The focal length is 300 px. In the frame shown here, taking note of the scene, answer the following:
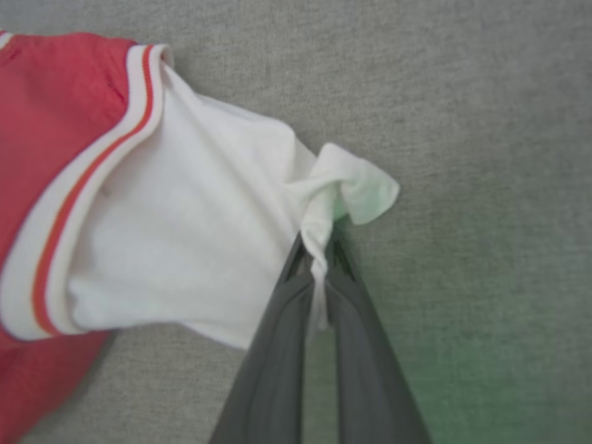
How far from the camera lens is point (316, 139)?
0.343ft

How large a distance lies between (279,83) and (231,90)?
1.9 centimetres

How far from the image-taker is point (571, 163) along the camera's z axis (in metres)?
0.084

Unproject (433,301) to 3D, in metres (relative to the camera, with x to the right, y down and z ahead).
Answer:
(0.043, 0.025, 0.092)

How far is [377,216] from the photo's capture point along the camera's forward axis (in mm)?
98

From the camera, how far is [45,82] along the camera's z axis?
0.125m

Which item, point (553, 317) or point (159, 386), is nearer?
point (553, 317)

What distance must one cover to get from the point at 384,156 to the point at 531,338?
0.072 meters

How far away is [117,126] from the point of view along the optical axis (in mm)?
113

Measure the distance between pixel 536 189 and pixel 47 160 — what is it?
0.163 meters

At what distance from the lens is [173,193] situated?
11.0 centimetres

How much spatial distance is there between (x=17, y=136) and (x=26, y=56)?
0.044m

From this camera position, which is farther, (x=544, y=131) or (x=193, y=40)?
(x=193, y=40)

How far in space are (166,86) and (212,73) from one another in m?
0.018

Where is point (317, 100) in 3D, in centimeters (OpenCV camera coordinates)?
(0.8, -4.3, 10.6)

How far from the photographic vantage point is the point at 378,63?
0.102 meters

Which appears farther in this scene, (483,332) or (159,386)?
(159,386)

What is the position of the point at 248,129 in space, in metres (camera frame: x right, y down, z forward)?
(-0.016, -0.031, 0.103)

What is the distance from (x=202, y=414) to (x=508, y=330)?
0.354 ft

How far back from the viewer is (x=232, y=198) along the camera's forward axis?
10.3cm

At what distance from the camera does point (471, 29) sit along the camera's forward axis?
0.095m
